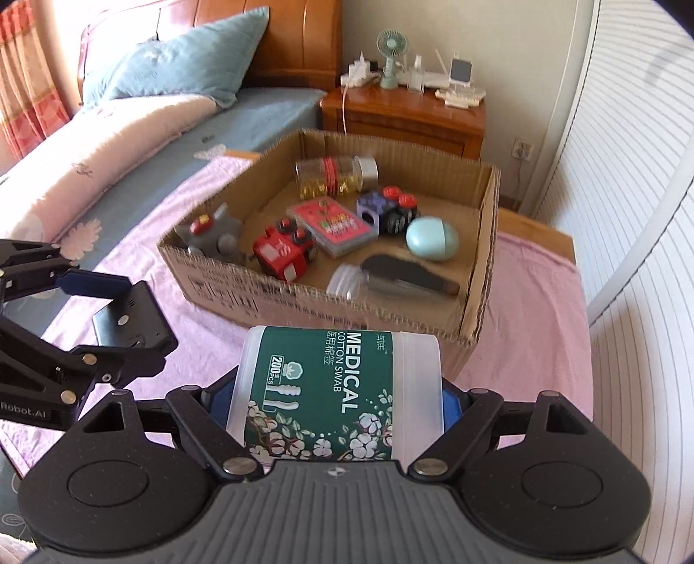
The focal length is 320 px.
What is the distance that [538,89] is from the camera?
81.8 cm

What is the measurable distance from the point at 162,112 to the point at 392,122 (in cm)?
64.4

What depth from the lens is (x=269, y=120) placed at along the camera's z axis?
78.2 centimetres

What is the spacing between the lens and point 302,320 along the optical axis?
229 mm

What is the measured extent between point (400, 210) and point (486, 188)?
123 millimetres

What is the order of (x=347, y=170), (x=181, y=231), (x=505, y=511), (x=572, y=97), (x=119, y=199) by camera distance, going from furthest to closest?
(x=572, y=97) → (x=119, y=199) → (x=347, y=170) → (x=181, y=231) → (x=505, y=511)

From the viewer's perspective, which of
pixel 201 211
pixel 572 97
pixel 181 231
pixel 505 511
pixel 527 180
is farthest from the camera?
pixel 527 180

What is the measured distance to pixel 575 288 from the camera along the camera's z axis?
299mm

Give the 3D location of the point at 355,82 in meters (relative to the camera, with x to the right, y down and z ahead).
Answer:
(0.064, -0.701, 0.882)

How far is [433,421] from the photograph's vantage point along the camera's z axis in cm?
9.8

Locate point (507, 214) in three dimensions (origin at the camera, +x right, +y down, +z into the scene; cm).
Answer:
(23.0, -11.2, 38.2)

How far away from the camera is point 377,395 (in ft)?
0.341

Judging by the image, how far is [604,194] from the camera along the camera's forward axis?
0.572 m

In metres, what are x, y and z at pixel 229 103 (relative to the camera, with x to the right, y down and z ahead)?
(-0.335, -0.612, 0.845)

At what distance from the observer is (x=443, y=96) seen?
816 millimetres

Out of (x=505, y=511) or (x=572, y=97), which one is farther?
(x=572, y=97)

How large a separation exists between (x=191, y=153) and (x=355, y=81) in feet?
1.891

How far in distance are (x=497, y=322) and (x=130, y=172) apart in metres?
0.845

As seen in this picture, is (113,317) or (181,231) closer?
(113,317)

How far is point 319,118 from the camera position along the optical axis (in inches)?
35.47

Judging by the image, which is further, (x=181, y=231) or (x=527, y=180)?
(x=527, y=180)

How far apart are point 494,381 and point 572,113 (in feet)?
3.743

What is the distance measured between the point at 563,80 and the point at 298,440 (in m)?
1.320
